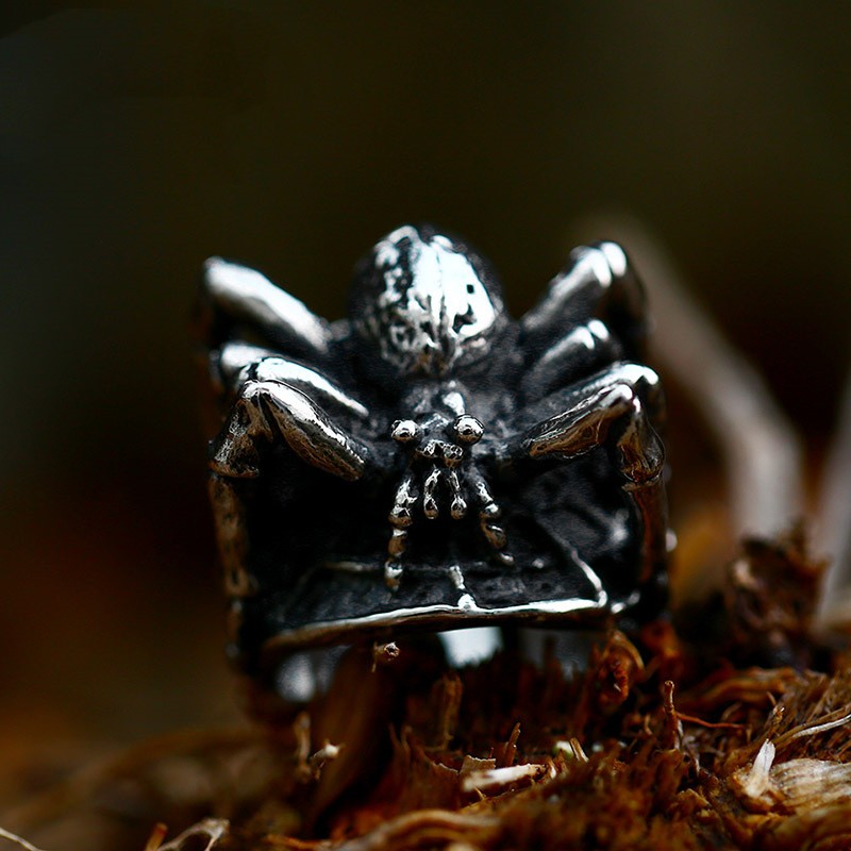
Operator: How wide is the baby spider figure, so I know how far to open the claw?
Robot: 2.2 cm
Operator: How far from the camera would you say the baby spider figure is?
A) 7.9 cm
B) 12.7 cm
Robot: A
